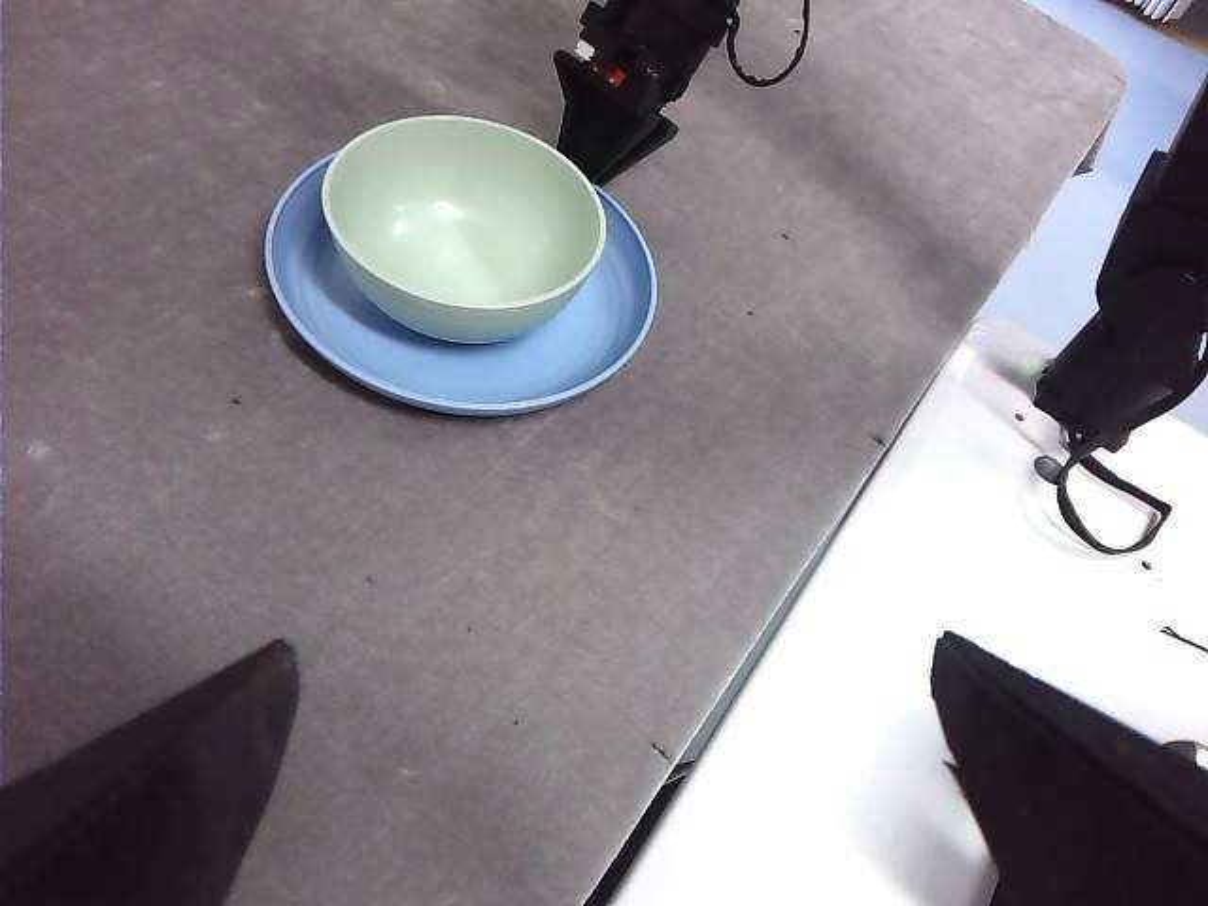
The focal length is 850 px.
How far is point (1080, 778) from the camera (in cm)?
8.7
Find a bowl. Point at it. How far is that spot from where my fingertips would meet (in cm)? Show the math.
Where the fingertips would meet: at (625, 660), depth ≈ 12.3 cm
Bowl: at (463, 218), depth ≈ 47.8 cm
Forward = object depth - fingertip depth = 47.8 - 12.3 = 35.5 cm
Right of the fingertips ≈ -8.7 cm
Down from the fingertips ≈ -16.1 cm
Distance = sqrt(forward^2 + right^2 + down^2) = sqrt(35.5^2 + (-8.7)^2 + (-16.1)^2) = 39.9 cm
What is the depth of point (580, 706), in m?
0.35
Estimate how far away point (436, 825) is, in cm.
31.7
